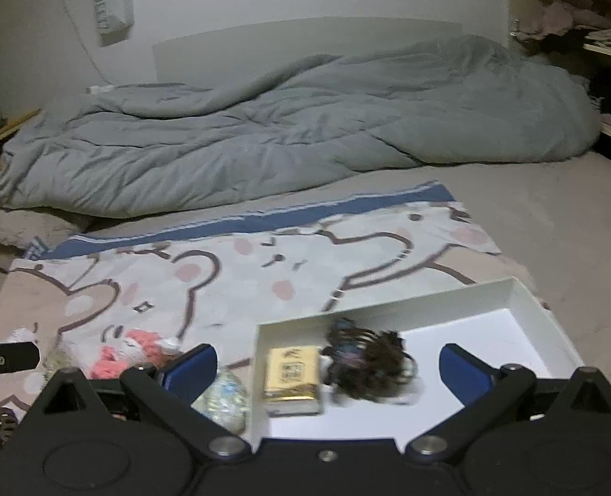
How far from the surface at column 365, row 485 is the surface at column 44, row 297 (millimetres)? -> About 707 millimetres.
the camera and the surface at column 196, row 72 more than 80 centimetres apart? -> Yes.
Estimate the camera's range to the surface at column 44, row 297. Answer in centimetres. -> About 52.3 centimetres.
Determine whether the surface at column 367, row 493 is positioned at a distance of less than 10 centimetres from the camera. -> Yes.
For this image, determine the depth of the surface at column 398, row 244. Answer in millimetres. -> About 525 millimetres.
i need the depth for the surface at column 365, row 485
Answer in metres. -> About 0.045 metres.
